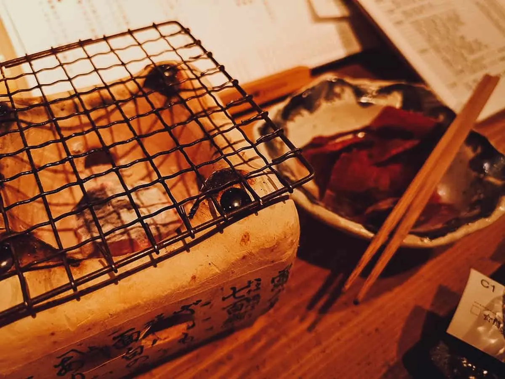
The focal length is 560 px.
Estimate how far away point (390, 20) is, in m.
0.561
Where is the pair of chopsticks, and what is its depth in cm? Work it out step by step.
Pixel: (421, 187)
Edges: (354, 300), (494, 76)
Size in the image = sqrt((494 - 354)^2 + (300 - 76)^2) = 264 px
Actual size ≈ 17.9 cm
Depth = focal length * actual size / size in the image = 560 * 17.9 / 264 = 38.0 cm
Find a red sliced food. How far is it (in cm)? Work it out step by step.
Pixel: (368, 175)
Edges: (331, 172), (411, 178)
Size in the image = sqrt((411 - 331)^2 + (178 - 172)^2) = 80 px
Actual size ≈ 5.9 cm
Depth = focal length * actual size / size in the image = 560 * 5.9 / 80 = 41.3 cm
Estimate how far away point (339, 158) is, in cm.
41.8
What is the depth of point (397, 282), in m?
0.407
